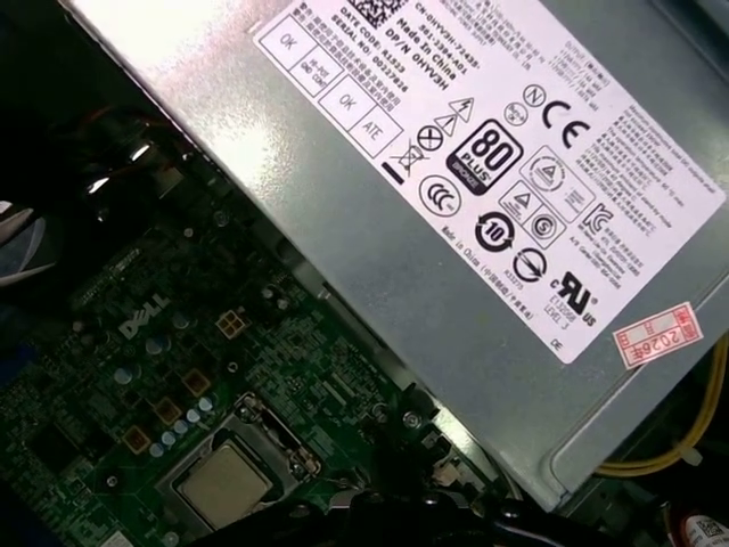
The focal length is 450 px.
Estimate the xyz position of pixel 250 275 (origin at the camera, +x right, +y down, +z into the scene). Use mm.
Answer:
(-55, -2, 215)

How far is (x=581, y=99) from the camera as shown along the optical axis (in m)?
0.08

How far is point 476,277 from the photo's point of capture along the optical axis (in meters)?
0.08

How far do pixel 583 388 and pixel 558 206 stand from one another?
31 mm

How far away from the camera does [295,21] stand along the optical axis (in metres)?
0.08

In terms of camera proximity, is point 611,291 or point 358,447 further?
point 358,447

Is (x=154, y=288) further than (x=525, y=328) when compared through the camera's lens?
Yes

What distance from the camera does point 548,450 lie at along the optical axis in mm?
76

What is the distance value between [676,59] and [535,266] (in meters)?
0.05

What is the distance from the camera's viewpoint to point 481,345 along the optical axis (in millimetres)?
76

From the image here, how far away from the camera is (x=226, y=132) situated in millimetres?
76

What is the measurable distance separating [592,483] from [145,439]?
0.22m

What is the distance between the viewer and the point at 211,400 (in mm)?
204

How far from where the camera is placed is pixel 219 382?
21.0 centimetres

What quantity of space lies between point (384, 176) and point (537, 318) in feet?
0.12

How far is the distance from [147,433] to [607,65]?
0.22m

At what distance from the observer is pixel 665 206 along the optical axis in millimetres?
79

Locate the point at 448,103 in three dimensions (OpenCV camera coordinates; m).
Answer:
(0.014, -0.030, 0.078)

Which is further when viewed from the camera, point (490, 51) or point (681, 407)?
point (681, 407)

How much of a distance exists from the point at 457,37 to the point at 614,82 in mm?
29

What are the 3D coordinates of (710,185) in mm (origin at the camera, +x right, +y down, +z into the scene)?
(62, -17, 80)
